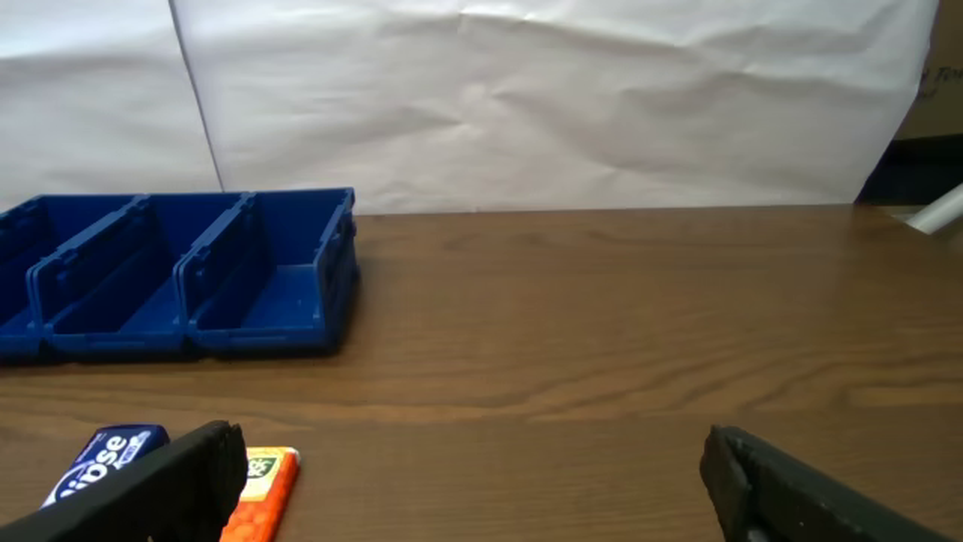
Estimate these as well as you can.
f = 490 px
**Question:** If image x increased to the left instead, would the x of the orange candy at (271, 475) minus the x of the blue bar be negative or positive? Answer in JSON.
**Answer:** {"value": "negative"}

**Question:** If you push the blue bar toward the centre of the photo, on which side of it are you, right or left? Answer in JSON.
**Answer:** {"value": "left"}

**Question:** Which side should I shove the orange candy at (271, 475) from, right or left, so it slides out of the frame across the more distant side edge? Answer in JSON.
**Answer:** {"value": "left"}

